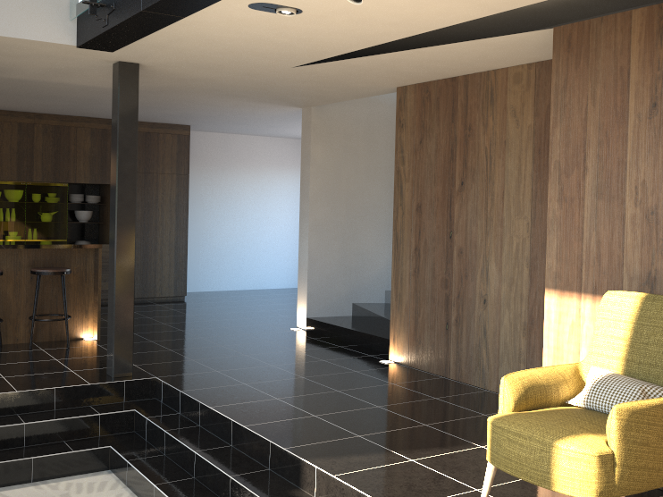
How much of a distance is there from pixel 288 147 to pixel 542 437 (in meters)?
11.0

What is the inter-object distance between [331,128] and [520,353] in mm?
4239

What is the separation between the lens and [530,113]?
624 centimetres

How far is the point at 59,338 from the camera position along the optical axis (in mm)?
8532

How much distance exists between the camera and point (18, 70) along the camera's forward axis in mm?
7323

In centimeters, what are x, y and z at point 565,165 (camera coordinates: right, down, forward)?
(146, -52, 493)

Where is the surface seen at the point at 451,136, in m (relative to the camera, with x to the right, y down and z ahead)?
(1.07, -1.00, 7.04)

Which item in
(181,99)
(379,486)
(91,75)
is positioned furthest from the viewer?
(181,99)

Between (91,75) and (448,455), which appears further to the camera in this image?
(91,75)

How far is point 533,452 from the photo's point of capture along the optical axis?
144 inches

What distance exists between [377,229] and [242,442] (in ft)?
15.7

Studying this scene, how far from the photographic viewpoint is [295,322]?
10.3m

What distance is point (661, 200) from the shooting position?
14.3 feet

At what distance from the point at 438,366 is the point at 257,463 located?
97.8 inches

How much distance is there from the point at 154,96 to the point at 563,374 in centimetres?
610

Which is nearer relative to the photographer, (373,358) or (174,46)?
(174,46)

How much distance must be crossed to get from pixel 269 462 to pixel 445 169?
10.5 ft

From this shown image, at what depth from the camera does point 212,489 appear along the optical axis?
5224 mm

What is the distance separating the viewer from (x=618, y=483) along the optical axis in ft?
11.5

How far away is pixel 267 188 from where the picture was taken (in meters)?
14.0

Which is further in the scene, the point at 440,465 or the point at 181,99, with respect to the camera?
the point at 181,99

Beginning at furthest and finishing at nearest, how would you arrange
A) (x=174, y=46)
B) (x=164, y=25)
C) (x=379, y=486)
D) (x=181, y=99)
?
(x=181, y=99) > (x=174, y=46) > (x=164, y=25) > (x=379, y=486)

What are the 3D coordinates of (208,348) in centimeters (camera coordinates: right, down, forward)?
(-128, 104, 831)
